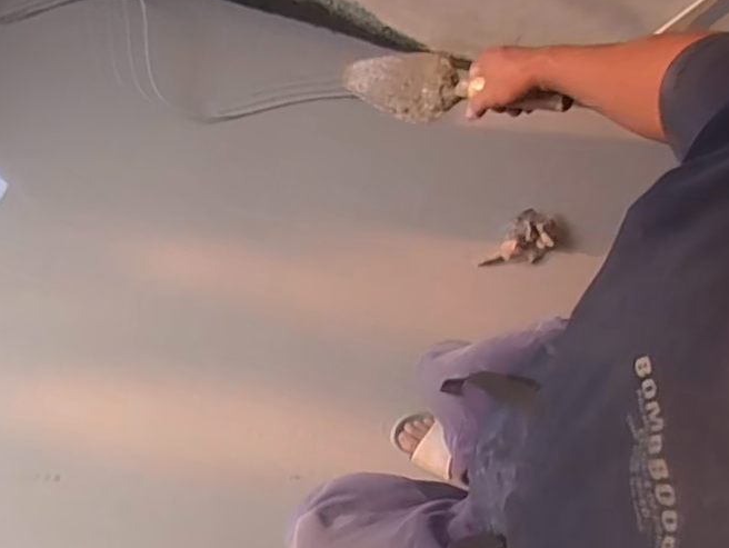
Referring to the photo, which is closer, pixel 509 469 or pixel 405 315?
pixel 509 469

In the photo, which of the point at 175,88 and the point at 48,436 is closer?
the point at 48,436

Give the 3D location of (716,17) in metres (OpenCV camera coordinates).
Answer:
(0.639, -0.474, 1.210)

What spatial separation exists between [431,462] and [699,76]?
1.036m

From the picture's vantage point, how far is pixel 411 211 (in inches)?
61.59

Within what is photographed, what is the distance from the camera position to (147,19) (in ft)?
4.934

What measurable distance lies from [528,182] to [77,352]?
109.4 cm

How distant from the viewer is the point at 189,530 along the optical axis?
4.059ft

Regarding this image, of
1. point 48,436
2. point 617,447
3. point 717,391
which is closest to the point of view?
point 717,391

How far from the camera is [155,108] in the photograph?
1.451 metres

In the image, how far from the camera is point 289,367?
135.8cm

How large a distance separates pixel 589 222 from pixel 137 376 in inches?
42.04

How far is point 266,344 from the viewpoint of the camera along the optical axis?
1360mm

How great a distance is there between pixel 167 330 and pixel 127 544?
1.406 ft

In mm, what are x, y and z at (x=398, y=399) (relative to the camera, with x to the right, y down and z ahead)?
(66, 266, 1363)

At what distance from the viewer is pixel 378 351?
1.390 meters

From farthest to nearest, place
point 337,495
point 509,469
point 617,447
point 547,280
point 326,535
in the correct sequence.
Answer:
point 547,280, point 337,495, point 326,535, point 509,469, point 617,447

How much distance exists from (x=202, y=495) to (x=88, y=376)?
0.349m

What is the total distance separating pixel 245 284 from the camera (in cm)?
137.6

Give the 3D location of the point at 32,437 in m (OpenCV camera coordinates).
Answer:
(-0.695, 0.342, 1.251)

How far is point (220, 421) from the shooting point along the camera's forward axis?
1.311 meters

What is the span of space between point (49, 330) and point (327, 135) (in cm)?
79.7

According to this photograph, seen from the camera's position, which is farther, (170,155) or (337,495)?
(170,155)
